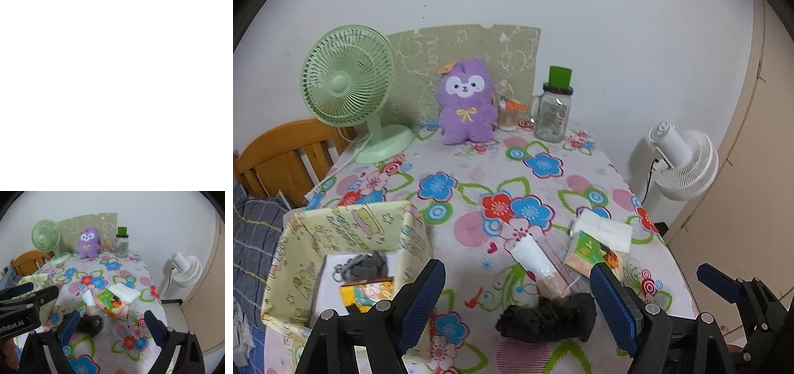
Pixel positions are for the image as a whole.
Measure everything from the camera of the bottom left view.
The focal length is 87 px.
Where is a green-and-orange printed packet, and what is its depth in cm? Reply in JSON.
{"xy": [109, 302], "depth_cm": 21.5}
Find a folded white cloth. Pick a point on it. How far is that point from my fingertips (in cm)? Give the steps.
Where the fingertips would meet: at (112, 311), depth ≈ 12.9 cm
Folded white cloth: at (125, 292), depth ≈ 25.8 cm
Ahead = object depth - fingertip depth = 25.8 - 12.9 = 12.9 cm
Right of the fingertips ≈ 4.0 cm
Down from the fingertips ≈ -2.1 cm
Straight-line distance = sqrt(ahead^2 + right^2 + down^2) = sqrt(12.9^2 + 4.0^2 + (-2.1)^2) = 13.7 cm
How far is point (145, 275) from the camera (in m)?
0.38
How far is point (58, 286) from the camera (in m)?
0.33
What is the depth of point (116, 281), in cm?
34.4
